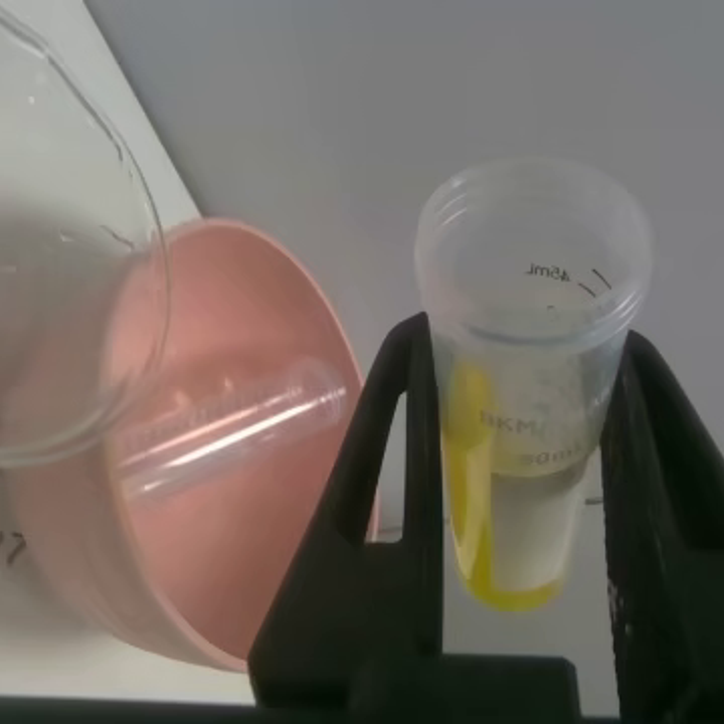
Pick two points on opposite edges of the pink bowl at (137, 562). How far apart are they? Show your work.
Actual span ≈ 13.9 cm
Edge pixels: (103, 627), (272, 242)
Apparent span = √((272 − 103)² + (627 − 242)²) = 420 px
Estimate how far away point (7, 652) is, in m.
0.189
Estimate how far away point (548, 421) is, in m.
0.108
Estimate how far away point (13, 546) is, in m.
0.196
